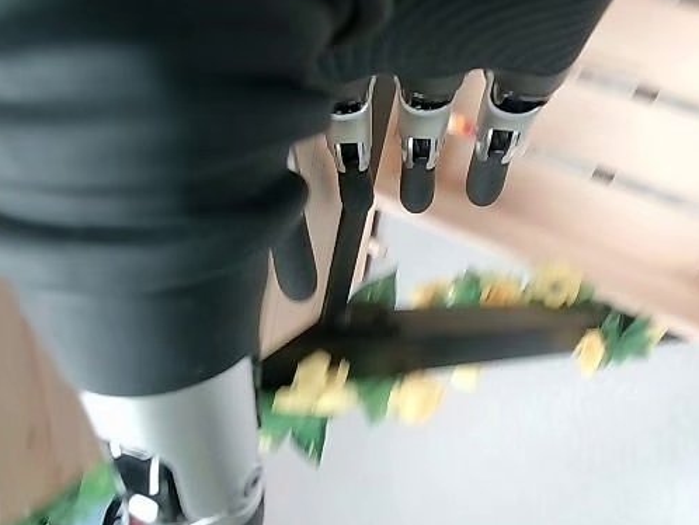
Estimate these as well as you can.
depth excess of the surface at 591,41 over the surface at 174,233 = 431 millimetres
relative depth the surface at 563,180 wrt the surface at 333,61 = 476 millimetres
nearer to lens (the surface at 226,289 / the surface at 535,243) = the surface at 226,289
depth at the surface at 66,368 = 82 millimetres
direct distance the surface at 226,289–the surface at 174,233 = 16 millimetres
the surface at 333,61 → the surface at 535,243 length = 499 millimetres
